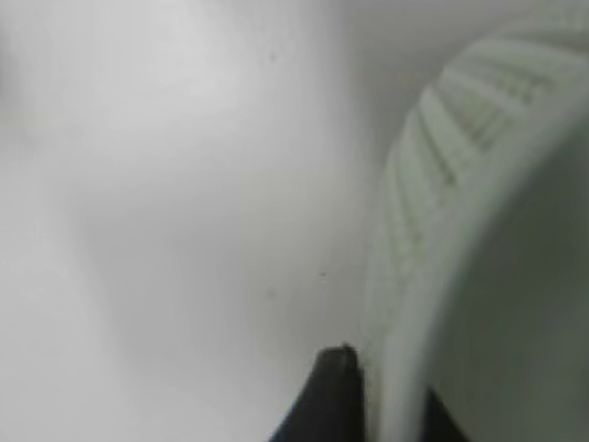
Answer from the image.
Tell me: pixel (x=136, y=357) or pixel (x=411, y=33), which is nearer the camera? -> pixel (x=411, y=33)
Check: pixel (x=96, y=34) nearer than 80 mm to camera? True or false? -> false
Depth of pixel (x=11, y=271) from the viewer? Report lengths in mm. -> 163 mm
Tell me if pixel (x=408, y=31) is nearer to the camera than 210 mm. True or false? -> true
